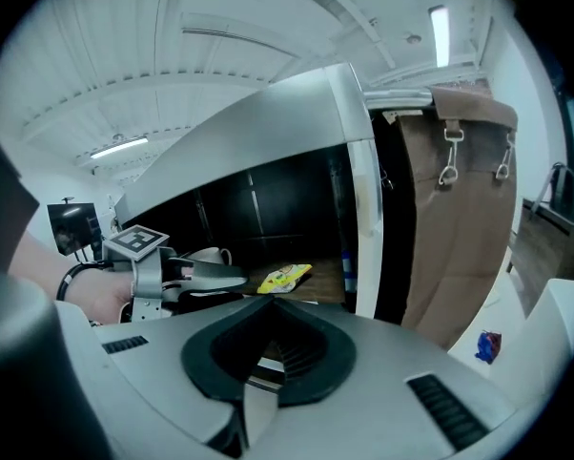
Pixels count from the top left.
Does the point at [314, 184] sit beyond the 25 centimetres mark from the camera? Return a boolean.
true
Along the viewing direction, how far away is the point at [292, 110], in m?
0.110
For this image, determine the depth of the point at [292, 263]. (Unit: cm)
38.9
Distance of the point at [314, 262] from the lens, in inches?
14.8
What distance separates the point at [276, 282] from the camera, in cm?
26.3
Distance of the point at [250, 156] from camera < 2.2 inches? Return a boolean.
false
